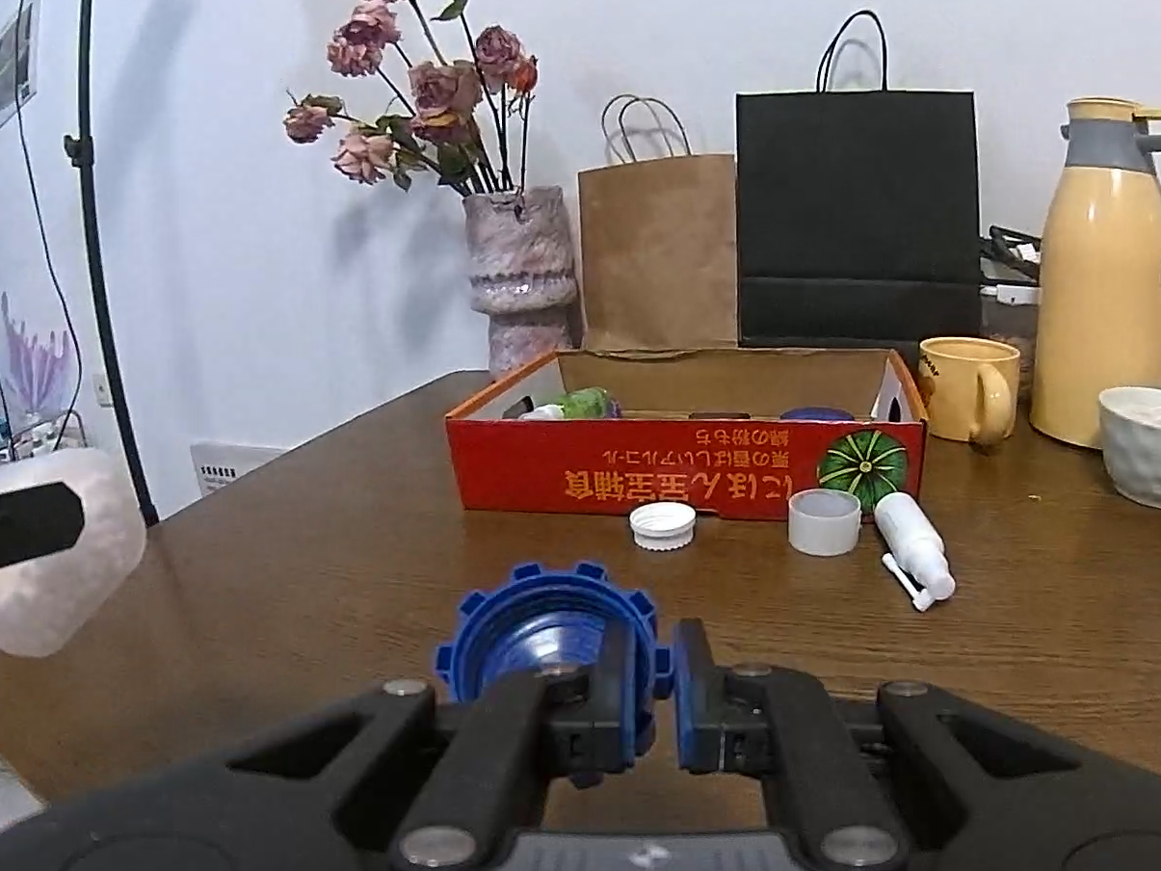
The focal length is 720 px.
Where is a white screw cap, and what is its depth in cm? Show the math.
Position in the image: (663, 526)
Opposite edges: (629, 527), (694, 527)
Size in pixels = 694 − 629 = 65 px
Actual size ≈ 4.0 cm
Distance = focal length × actual size / size in pixels = 720 × 4.0 / 65 = 44.3 cm
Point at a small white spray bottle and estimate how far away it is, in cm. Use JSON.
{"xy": [916, 548], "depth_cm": 37.1}
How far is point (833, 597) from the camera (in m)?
0.375
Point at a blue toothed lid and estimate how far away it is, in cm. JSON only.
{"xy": [536, 625], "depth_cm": 14.2}
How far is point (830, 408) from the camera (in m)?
0.648
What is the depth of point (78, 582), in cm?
14.7
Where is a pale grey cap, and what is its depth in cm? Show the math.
Position in the image: (825, 521)
Opposite edges: (787, 523), (860, 523)
Size in pixels = 860 − 787 = 73 px
Actual size ≈ 4.4 cm
Distance = focal length × actual size / size in pixels = 720 × 4.4 / 73 = 43.4 cm
